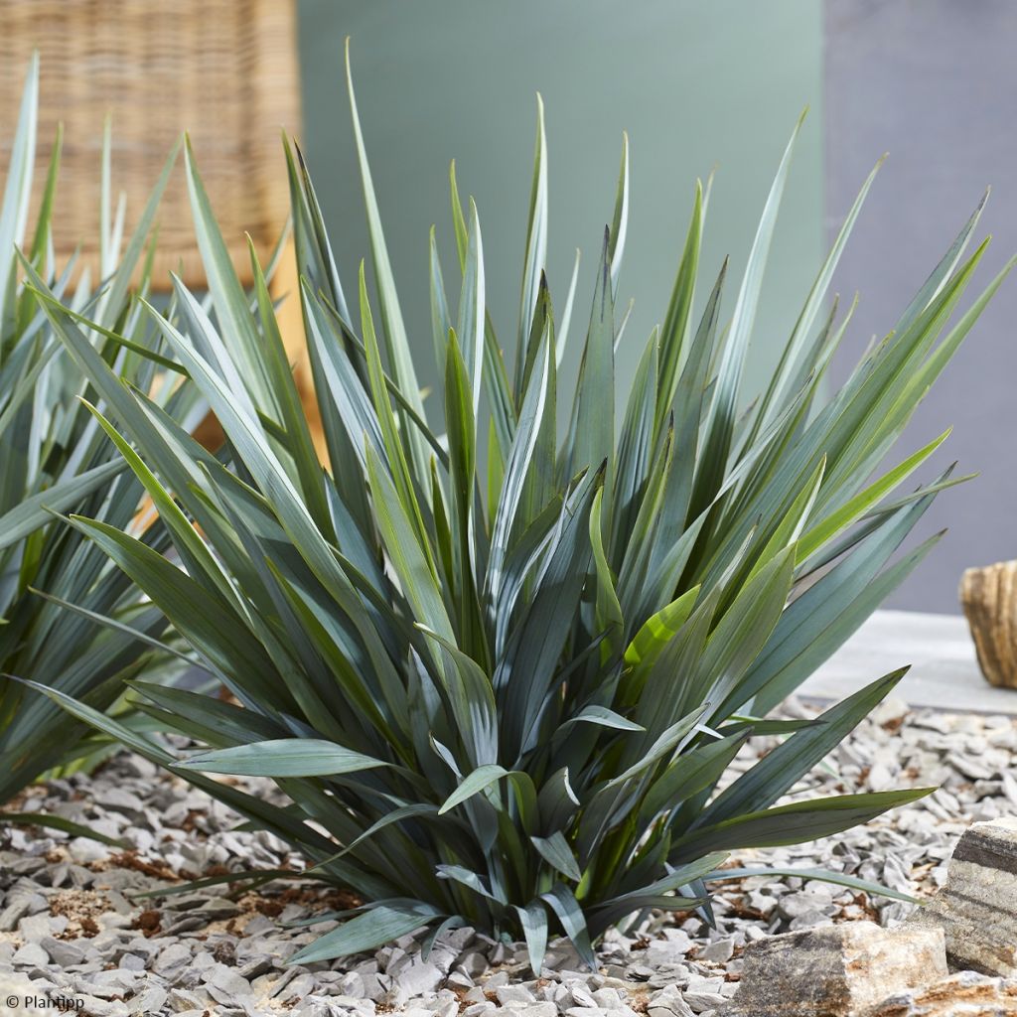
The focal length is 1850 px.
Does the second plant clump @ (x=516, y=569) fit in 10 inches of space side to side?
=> Nope
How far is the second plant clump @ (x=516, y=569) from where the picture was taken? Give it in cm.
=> 129 centimeters
